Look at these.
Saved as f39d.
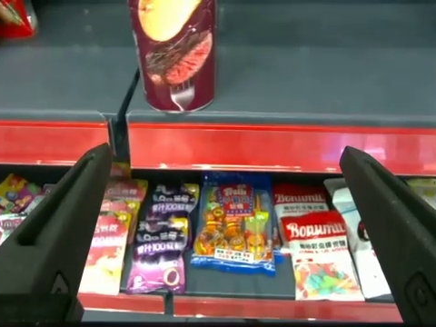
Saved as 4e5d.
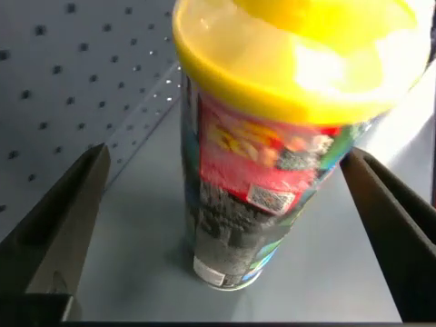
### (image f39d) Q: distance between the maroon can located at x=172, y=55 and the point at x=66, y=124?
Roughly 4.6 inches

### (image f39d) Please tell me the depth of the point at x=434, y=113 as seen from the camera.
Roughly 10.3 inches

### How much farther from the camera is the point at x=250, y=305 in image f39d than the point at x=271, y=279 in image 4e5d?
11.6 inches

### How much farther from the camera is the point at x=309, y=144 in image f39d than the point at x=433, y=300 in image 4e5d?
7.0 inches

